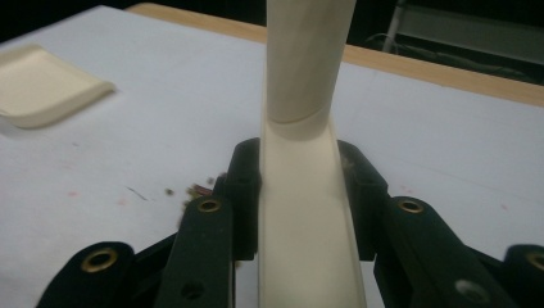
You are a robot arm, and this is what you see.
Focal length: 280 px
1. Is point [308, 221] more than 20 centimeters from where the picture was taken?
no
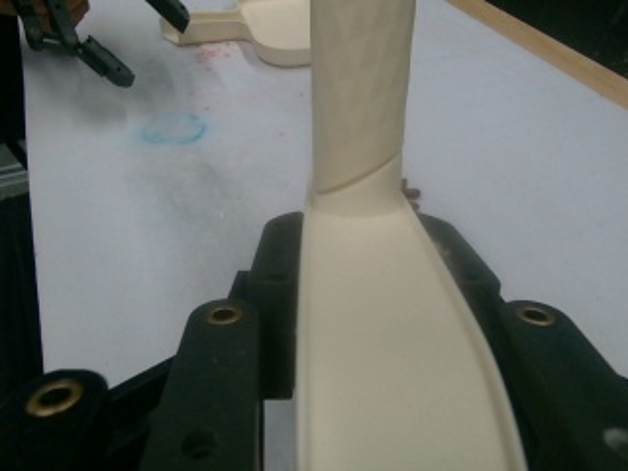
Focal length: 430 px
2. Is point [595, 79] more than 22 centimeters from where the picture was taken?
yes
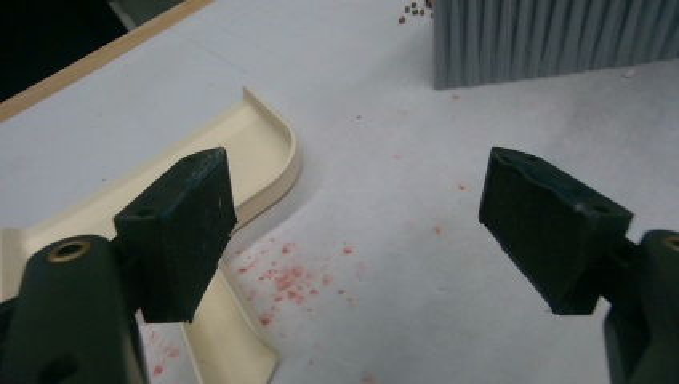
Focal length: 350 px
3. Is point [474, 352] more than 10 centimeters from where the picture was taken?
yes
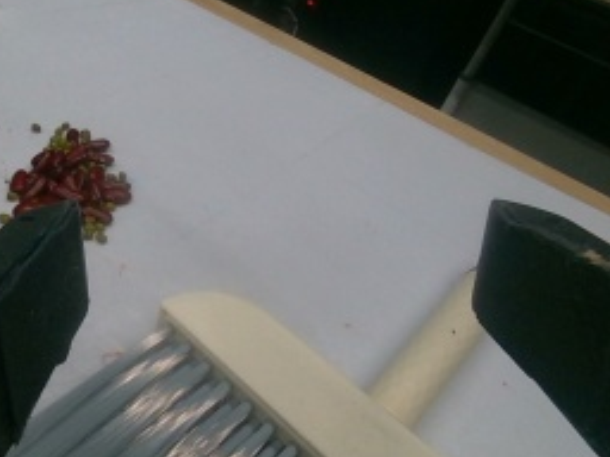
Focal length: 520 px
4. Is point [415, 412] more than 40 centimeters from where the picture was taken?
no
